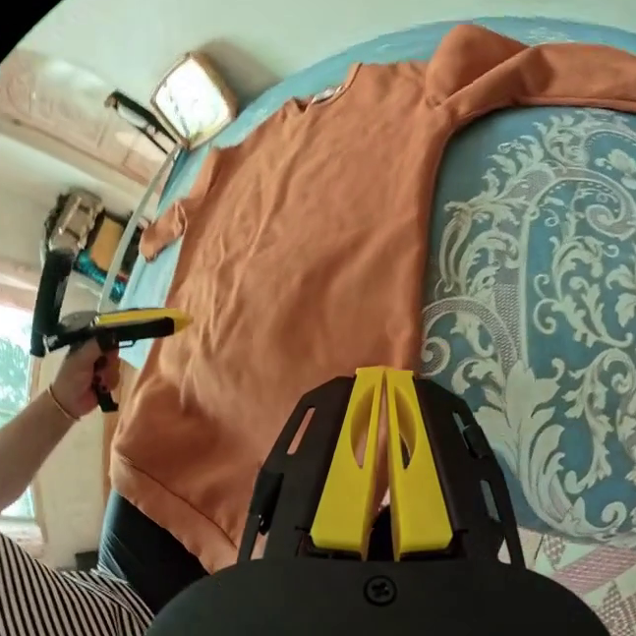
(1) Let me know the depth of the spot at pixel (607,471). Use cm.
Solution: 10.0 centimeters
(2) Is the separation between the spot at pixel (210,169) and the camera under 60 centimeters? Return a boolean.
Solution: false
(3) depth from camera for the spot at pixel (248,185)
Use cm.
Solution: 64.6 centimeters
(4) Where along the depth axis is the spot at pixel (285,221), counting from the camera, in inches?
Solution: 18.3 inches
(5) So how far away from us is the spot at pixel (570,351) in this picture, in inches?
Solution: 6.1 inches
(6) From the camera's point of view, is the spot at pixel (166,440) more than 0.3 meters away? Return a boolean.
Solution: true
